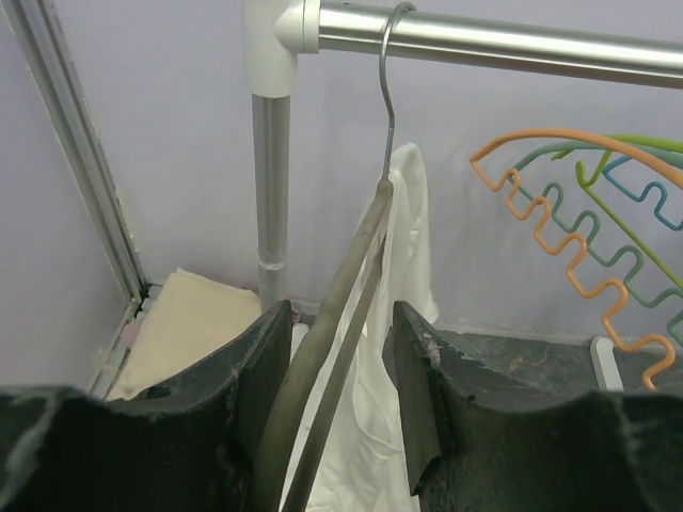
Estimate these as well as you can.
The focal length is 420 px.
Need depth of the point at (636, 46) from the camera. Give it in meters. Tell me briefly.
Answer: The point at (636, 46) has a depth from the camera of 0.197 m.
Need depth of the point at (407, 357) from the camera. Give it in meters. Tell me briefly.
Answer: The point at (407, 357) has a depth from the camera of 0.103 m.
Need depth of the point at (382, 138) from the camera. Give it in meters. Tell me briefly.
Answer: The point at (382, 138) has a depth from the camera of 0.498 m.
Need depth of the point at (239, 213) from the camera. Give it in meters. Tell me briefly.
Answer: The point at (239, 213) has a depth from the camera of 0.611 m.
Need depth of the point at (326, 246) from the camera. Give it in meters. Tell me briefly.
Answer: The point at (326, 246) has a depth from the camera of 0.634 m.
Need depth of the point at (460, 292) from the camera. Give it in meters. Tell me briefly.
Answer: The point at (460, 292) has a depth from the camera of 0.675 m.
